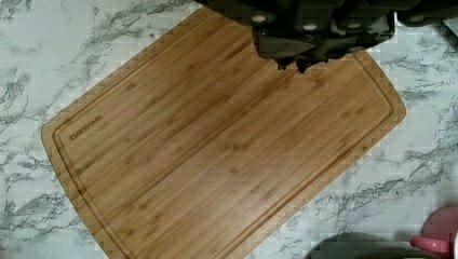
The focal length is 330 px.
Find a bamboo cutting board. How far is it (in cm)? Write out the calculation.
Pixel: (216, 146)
Edge pixels: (155, 43), (287, 220)
Apparent size = √((287 − 155)² + (220 − 43)²) = 221 px
Physical size ≈ 29.3 cm
Depth = focal length × physical size ÷ apparent size = 330 × 29.3 ÷ 221 = 43.8 cm
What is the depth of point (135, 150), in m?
0.433
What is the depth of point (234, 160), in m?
0.426
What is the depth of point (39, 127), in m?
0.456
